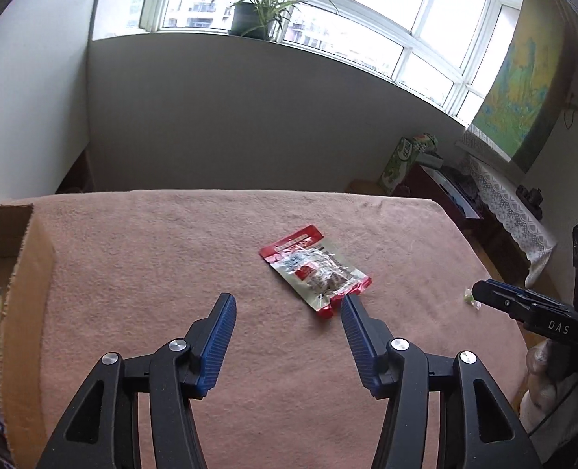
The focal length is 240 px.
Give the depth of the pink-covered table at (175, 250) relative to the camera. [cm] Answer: approx. 21.7 centimeters
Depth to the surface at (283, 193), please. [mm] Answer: approx. 327 millimeters
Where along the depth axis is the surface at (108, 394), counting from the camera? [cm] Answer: approx. 4.5 centimeters
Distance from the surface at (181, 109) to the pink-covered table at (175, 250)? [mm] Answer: approx. 538 millimeters
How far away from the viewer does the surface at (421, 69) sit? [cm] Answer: approx. 132.5 centimeters
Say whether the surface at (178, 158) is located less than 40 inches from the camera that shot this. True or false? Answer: true
